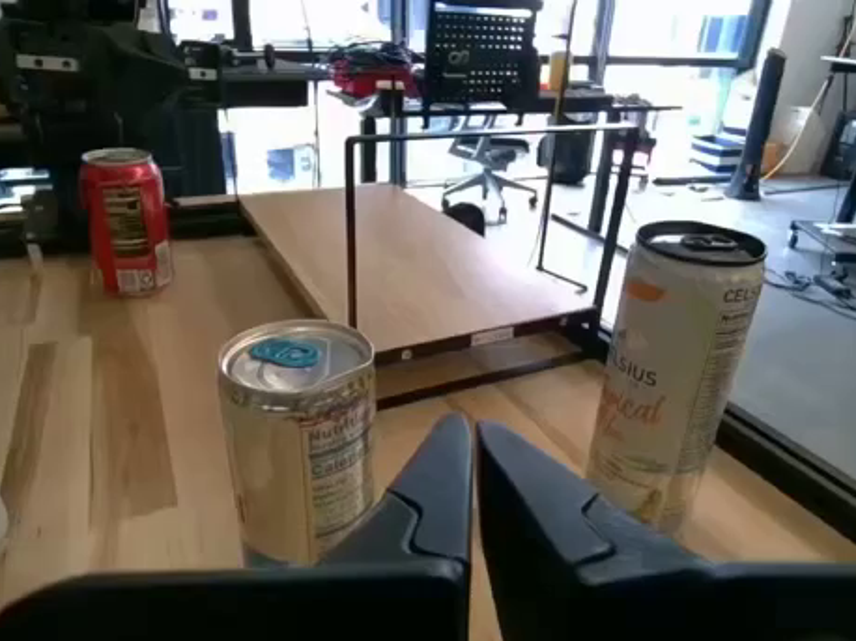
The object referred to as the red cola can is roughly 125 mm long.
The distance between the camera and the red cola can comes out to 495 mm.
